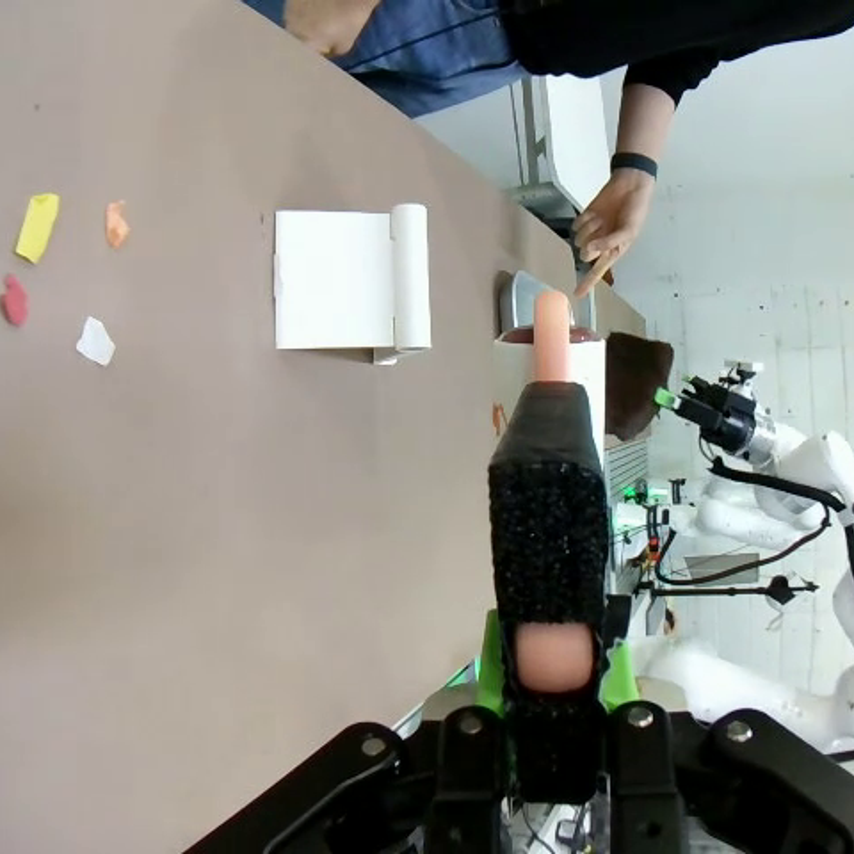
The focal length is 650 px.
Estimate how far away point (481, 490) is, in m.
0.76
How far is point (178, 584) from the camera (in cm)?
34.2
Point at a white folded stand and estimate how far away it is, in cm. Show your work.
Pixel: (353, 281)
Edge pixels: (274, 281), (429, 281)
Size in the image = 429 − 274 = 155 px
True size ≈ 11.2 cm
Depth = focal length × true size ÷ size in the image = 650 × 11.2 ÷ 155 = 47.0 cm
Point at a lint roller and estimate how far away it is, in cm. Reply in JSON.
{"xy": [548, 516], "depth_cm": 9.2}
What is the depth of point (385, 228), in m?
0.46
